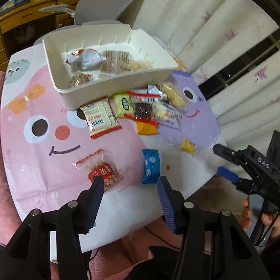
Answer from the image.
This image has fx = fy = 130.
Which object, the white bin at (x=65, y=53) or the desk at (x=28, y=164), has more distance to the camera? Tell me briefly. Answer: The white bin, by depth.
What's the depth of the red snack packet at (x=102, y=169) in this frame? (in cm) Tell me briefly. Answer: About 22.7cm.
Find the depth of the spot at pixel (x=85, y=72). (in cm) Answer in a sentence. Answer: The spot at pixel (x=85, y=72) sits about 30.6cm away.
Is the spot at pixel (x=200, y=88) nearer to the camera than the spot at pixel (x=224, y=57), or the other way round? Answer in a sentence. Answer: That's the spot at pixel (x=224, y=57).
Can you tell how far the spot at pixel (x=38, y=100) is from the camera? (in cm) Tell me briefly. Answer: Roughly 23.9cm.
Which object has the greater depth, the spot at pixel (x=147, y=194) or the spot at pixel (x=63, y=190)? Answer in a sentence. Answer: I think the spot at pixel (x=147, y=194).
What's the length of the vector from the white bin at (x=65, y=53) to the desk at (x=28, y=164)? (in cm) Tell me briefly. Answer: Approximately 33.7cm.
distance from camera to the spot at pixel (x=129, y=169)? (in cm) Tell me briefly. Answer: Around 27.5cm.
